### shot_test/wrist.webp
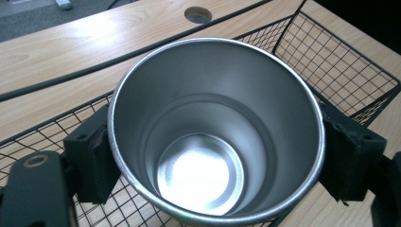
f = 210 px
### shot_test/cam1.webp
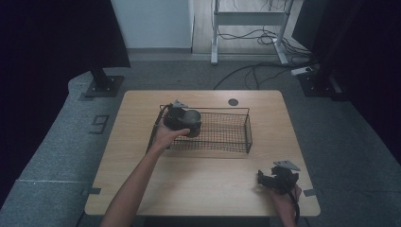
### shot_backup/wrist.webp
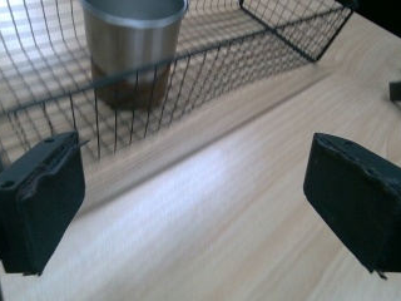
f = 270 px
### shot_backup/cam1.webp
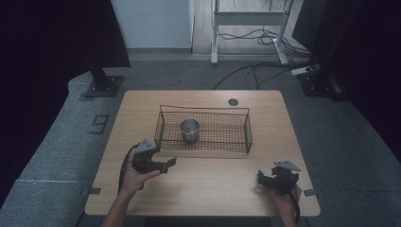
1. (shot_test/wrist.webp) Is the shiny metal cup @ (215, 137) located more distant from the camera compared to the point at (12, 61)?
no
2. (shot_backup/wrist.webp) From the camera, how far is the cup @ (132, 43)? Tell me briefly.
Looks like 18.5 cm.
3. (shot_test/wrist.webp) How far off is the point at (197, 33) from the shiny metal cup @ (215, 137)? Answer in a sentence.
My estimate is 25.3 cm.
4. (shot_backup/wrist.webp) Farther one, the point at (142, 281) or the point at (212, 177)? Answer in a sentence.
The point at (212, 177) is more distant.
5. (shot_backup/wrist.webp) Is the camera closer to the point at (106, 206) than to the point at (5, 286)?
no
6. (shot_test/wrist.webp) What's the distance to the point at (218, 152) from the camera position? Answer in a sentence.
That's 13.0 cm.
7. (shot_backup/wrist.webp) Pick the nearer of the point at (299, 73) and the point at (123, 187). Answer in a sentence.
The point at (123, 187) is in front.
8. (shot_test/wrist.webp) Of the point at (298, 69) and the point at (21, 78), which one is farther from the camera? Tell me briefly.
Looks like the point at (298, 69).
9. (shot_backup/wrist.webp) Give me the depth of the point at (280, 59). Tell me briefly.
Around 34.7 cm.
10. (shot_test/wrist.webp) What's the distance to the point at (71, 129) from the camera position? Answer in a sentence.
Its depth is about 22.6 cm.
